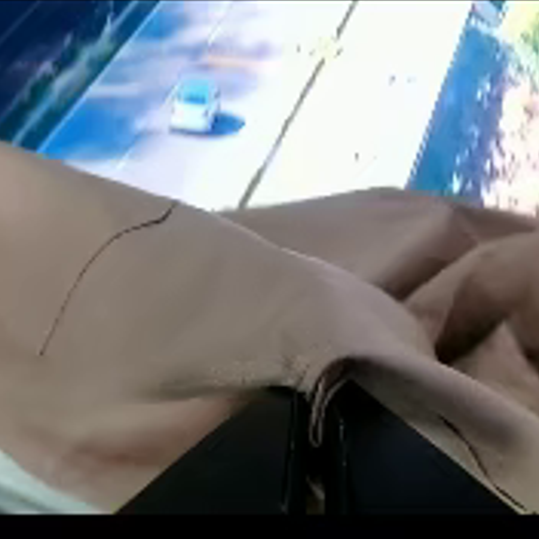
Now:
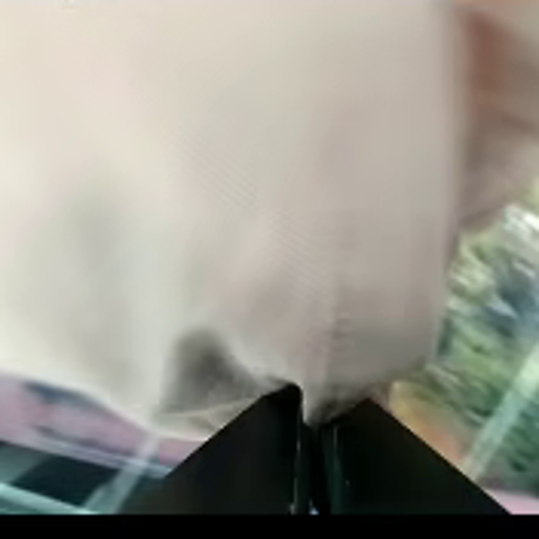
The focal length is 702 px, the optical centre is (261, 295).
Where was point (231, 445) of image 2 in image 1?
on the gripper
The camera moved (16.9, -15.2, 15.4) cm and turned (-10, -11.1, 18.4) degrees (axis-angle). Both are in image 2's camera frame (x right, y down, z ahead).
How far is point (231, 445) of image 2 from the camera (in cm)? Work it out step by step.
Match in image 1: it moves with the camera, so can't triangulate
Estimated depth: about 12.5 cm
